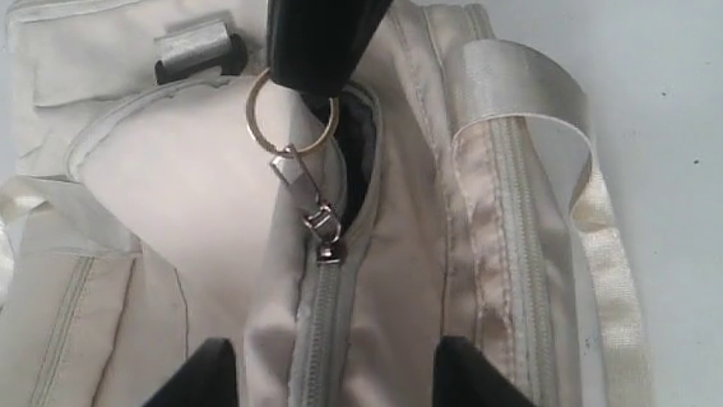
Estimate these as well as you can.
**In tool terms, how much left/right and up/down until the tool tip points at the cream webbing handle at x=518, y=84 in cm? Digits only. Positive means right and down.**
6.7, -3.6

**How much further along its pointing direction must the tool tip go to reach the level of the cream webbing handle at x=518, y=84 in cm? Digits only.**
12.6

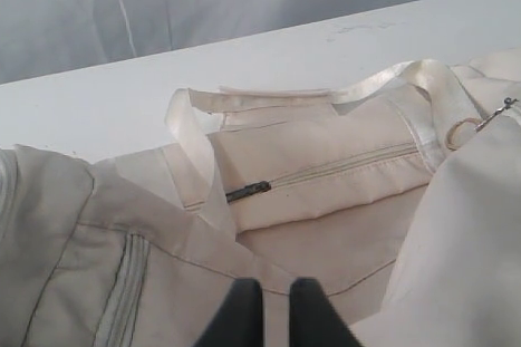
**How much further along its pointing direction must the tool tip go to reach the level of the inner zip pocket at x=247, y=192 in cm? Digits only.**
30.4

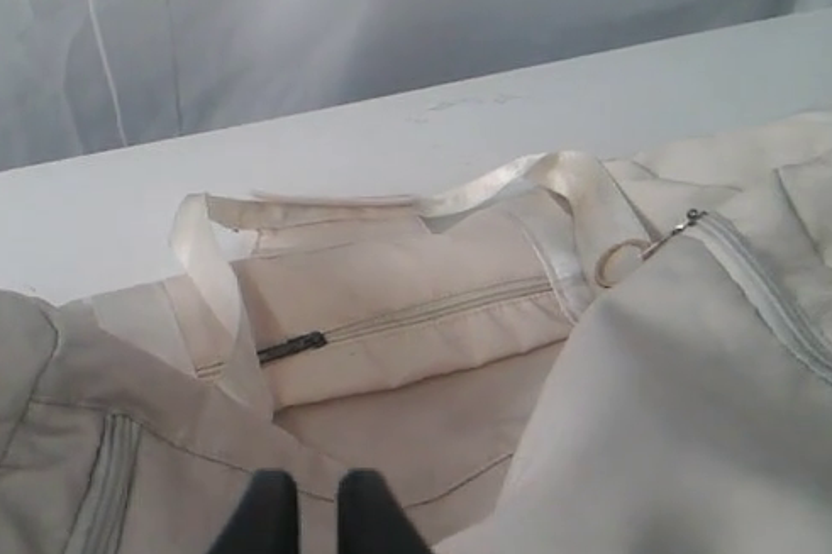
**How much further along its pointing direction must the tool tip go to reach the level of the inner zip pocket at x=409, y=319 in cm? Digits only.**
32.2

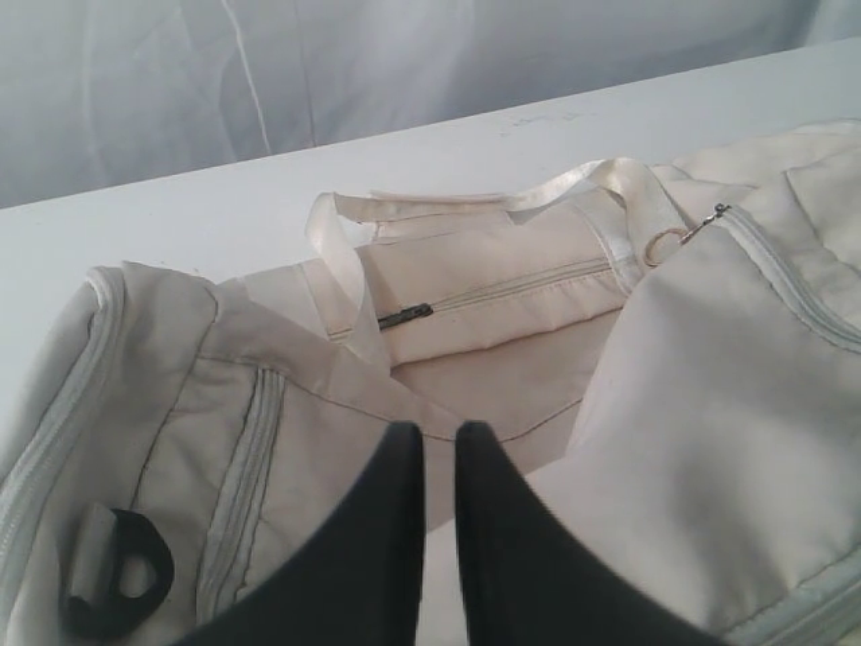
**How much further along its pointing direction must the tool tip go to reach the level of the cream duffel bag at x=511, y=288 in cm? Digits only.**
32.7

